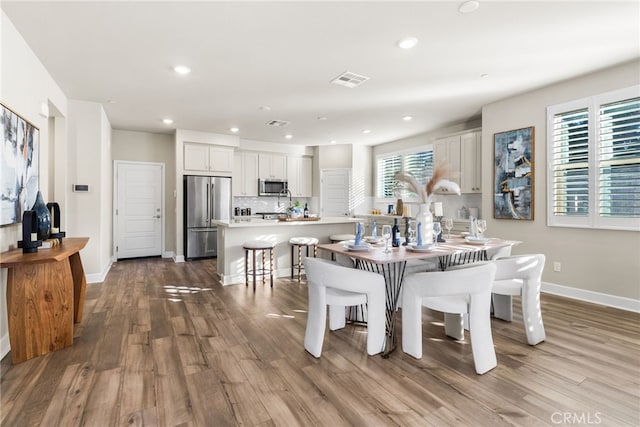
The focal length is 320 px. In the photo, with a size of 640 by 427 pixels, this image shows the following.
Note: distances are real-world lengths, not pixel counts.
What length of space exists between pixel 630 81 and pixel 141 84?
551 centimetres

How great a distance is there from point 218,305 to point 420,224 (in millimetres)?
2446

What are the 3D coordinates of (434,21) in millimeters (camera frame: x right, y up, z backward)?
(923, 1548, -2584)

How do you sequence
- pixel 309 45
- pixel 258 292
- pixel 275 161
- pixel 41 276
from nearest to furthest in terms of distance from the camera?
pixel 41 276, pixel 309 45, pixel 258 292, pixel 275 161

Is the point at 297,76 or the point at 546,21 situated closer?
the point at 546,21

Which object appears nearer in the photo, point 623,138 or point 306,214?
point 623,138

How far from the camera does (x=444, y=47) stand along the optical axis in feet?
9.89

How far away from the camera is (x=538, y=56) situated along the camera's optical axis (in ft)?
10.5

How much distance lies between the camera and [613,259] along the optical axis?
11.7 feet

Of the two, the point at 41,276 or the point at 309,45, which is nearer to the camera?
the point at 41,276

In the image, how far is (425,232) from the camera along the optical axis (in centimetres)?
293

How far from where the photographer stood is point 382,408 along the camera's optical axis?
1816mm

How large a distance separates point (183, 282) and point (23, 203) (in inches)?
90.5

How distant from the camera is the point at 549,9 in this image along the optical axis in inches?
96.0

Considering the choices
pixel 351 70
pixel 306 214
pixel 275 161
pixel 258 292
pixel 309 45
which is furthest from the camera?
pixel 275 161

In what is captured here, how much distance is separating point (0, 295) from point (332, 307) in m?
2.62

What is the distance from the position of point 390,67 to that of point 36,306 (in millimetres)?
3838

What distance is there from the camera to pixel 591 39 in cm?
289

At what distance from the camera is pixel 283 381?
2.10 meters

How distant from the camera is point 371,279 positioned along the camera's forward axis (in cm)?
232

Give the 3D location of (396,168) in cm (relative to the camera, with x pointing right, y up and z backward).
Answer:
(176, 104, -739)

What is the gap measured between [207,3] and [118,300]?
3.41 meters

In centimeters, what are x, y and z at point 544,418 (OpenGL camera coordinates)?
(121, -111, -173)
